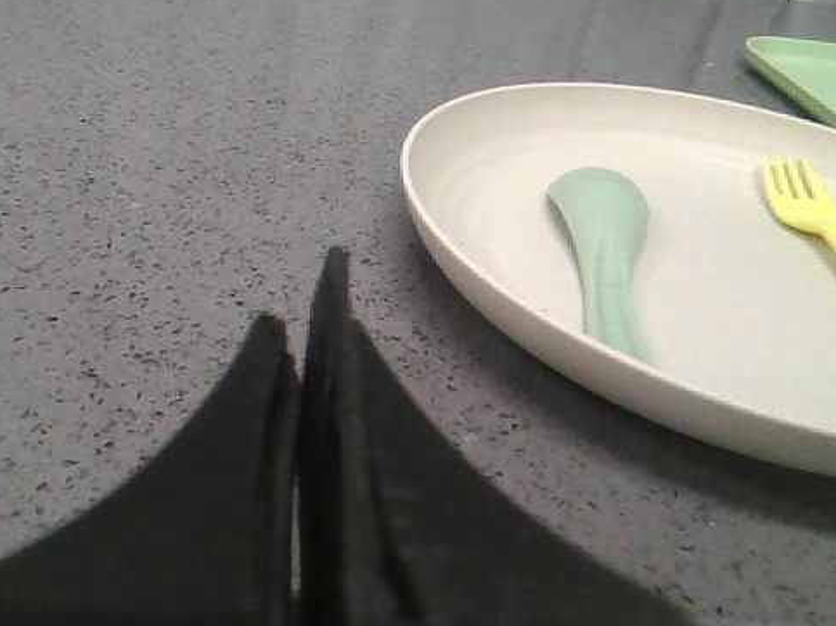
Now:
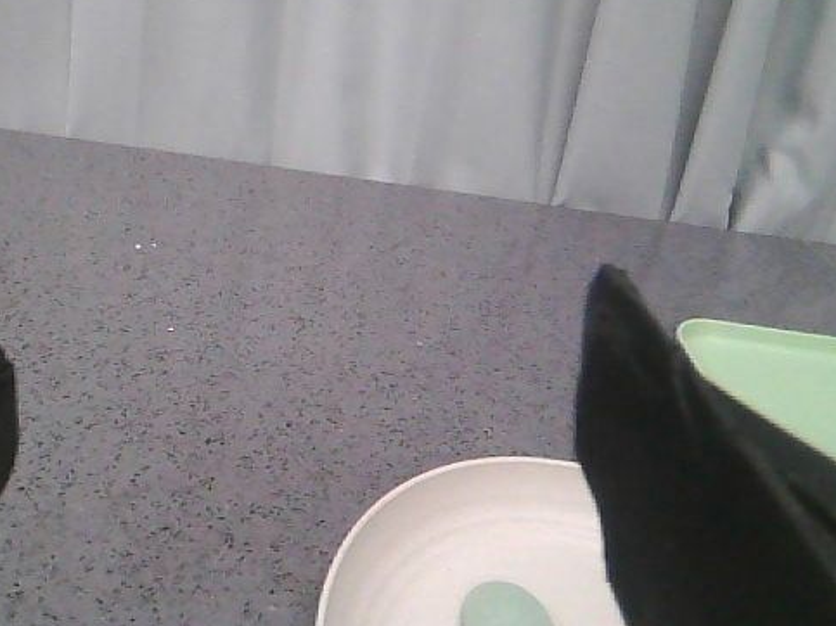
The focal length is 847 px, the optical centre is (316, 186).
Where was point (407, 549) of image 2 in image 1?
[485, 154]
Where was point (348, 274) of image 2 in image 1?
[398, 14]
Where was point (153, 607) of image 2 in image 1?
[228, 190]
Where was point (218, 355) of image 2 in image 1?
[272, 54]
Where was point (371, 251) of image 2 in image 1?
[419, 2]
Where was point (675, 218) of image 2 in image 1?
out of view
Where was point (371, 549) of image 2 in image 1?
[449, 140]
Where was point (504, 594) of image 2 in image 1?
[590, 179]
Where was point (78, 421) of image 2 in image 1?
[136, 84]
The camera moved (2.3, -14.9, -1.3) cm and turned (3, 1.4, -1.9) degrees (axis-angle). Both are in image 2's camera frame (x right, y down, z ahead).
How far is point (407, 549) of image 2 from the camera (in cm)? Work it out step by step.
In image 1: (485, 154)
Lens distortion: small
Corrected for the turn = (485, 154) rotated by (-3, -1.4, 1.9) degrees = (464, 204)
Parallax in y = 204 - 549 = -345 px
Pixels from centre = 204 - 186 = 18 px
Depth = (focal length × move down - pixels from centre × move ahead) / parallax = (847 × (-14.9) - 18 × (-1.3)) / (-345) = (-12620.3 - (-23.4)) / (-345) = -12596.9 / (-345) = 36.5 cm
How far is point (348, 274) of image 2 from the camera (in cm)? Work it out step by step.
In image 1: (398, 14)
Lens distortion: small
Corrected for the turn = (398, 14) rotated by (-3, -1.4, 1.9) degrees = (381, 62)
Parallax in y = 62 - 274 = -212 px
Pixels from centre = 62 - 186 = -124 px
Depth = (focal length × move down - pixels from centre × move ahead) / parallax = (847 × (-14.9) - (-124) × (-1.3)) / (-212) = (-12620.3 - 161.2) / (-212) = -12781.5 / (-212) = 60.3 cm
